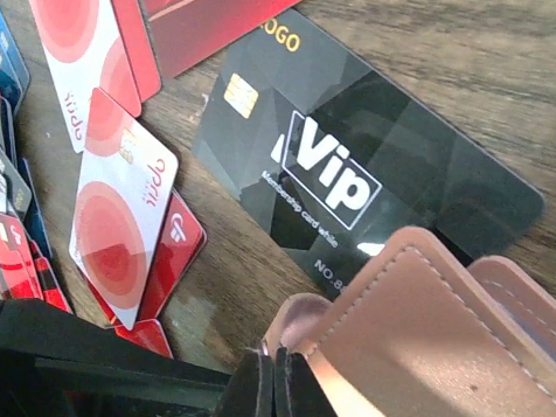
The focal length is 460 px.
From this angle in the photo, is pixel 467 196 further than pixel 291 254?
No

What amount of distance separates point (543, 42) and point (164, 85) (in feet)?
0.35

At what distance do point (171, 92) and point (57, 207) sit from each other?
0.350 feet

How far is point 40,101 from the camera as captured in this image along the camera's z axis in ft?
0.67

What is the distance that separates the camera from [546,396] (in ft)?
0.24

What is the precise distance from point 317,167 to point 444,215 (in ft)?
0.11

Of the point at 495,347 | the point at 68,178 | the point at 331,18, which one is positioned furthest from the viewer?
the point at 68,178

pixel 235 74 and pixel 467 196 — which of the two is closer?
pixel 467 196

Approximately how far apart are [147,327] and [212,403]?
0.06 m

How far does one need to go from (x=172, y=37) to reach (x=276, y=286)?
82mm

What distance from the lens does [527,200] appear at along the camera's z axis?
0.284 feet

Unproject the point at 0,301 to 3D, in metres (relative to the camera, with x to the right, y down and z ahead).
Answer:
(-0.079, 0.027, 0.126)

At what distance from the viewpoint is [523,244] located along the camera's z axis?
89 mm

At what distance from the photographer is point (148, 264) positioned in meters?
0.17

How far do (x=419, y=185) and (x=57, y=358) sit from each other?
103 millimetres

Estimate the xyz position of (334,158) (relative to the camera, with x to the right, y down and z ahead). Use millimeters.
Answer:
(14, -12, 111)

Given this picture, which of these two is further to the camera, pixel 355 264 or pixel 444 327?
pixel 355 264

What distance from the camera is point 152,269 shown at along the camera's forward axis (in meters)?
0.17

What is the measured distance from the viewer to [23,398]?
13.1 centimetres

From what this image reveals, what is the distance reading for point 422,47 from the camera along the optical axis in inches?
3.67

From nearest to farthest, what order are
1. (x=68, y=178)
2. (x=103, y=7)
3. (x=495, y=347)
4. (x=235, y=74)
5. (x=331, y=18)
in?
1. (x=495, y=347)
2. (x=331, y=18)
3. (x=235, y=74)
4. (x=103, y=7)
5. (x=68, y=178)

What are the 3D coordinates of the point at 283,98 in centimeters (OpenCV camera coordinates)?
(0.1, -2.8, 11.7)

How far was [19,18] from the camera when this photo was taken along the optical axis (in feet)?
0.66
